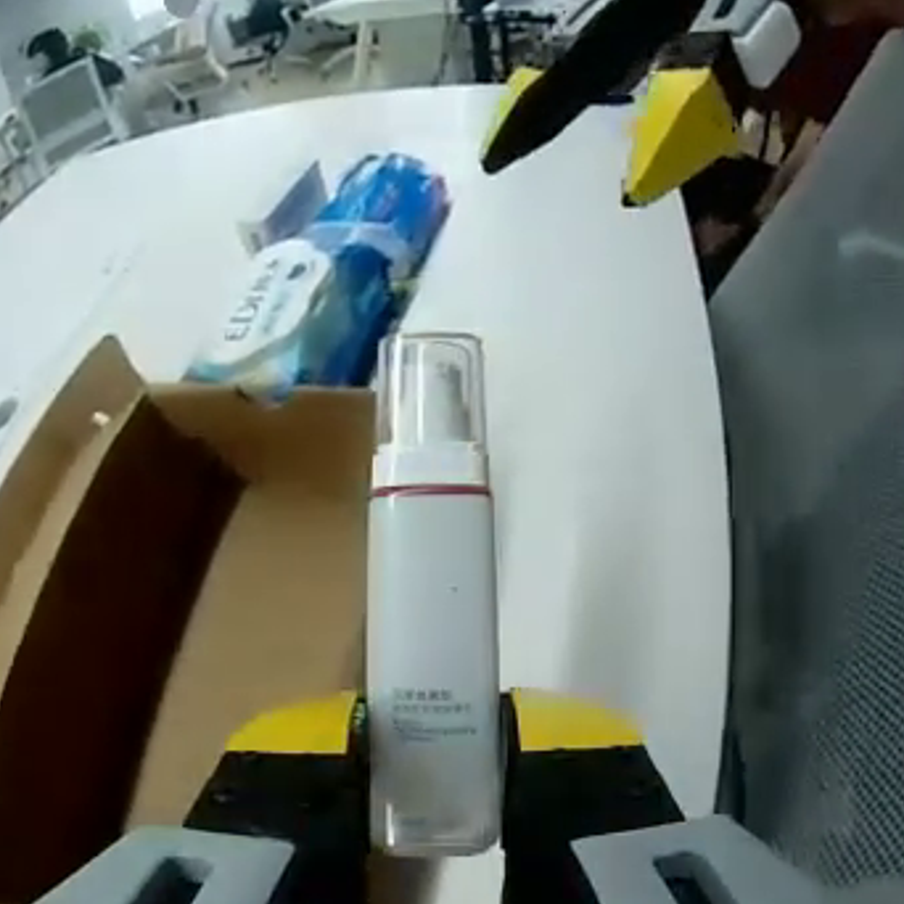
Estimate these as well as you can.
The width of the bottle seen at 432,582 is 2.7 cm.
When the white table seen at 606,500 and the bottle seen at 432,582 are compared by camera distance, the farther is the white table.
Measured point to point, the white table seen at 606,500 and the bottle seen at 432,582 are 20.4 cm apart.
